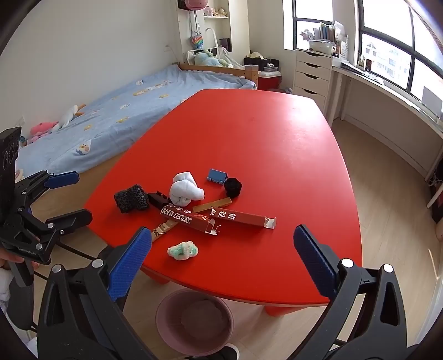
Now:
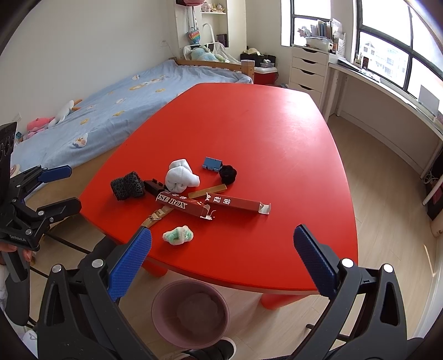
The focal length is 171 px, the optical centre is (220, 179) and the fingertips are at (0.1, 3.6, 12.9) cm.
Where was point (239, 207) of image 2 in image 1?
[245, 222]
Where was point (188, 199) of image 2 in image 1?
[192, 214]
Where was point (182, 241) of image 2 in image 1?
[187, 256]
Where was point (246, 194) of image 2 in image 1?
[251, 208]
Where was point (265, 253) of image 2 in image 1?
[269, 268]
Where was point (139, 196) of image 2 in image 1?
[143, 209]
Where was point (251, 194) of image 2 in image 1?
[257, 209]
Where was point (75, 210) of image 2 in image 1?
[85, 222]
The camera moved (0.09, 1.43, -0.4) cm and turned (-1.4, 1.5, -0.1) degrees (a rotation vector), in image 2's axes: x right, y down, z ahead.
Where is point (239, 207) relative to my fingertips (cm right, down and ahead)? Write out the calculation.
Match in image 1: (245, 222)
Lens distortion: too large to triangulate
Depth by eye ≈ 22.7 cm
Right of the camera = (x - centre x) * depth / focal length = (239 - 220) * 22.7 / 171 = 2.5 cm
Down from the camera = (y - centre y) * depth / focal length = (207 - 179) * 22.7 / 171 = 3.7 cm
From the fingertips = (right, down, depth) - fingertips = (2.5, 3.7, 22.7) - (0.1, 3.6, 12.9) = (2.4, 0.1, 9.8) cm
Between the fingers? no
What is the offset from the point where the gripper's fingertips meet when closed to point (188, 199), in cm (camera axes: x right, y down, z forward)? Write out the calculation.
Match in image 1: (192, 214)
Lens distortion: small
With the camera's turn undone = (192, 214) rotated by (1.4, -1.5, 0.1) degrees = (187, 210)
Parallax in y = 210 - 199 = 11 px
Pixels from centre = 210 - 179 = 31 px
Depth = (focal length * move down - pixels from centre * move ahead) / parallax = (171 * 1.43 - 31 * (-0.4)) / 11 = (244.53 - (-12.4)) / 11 = 256.93 / 11 = 23.4 cm
Right of the camera = (x - centre x) * depth / focal length = (188 - 220) * 23.4 / 171 = -4.4 cm
Down from the camera = (y - centre y) * depth / focal length = (199 - 179) * 23.4 / 171 = 2.7 cm
From the fingertips = (right, down, depth) - fingertips = (-4.4, 2.7, 23.4) - (0.1, 3.6, 12.9) = (-4.5, -0.9, 10.5) cm
Between the fingers? no
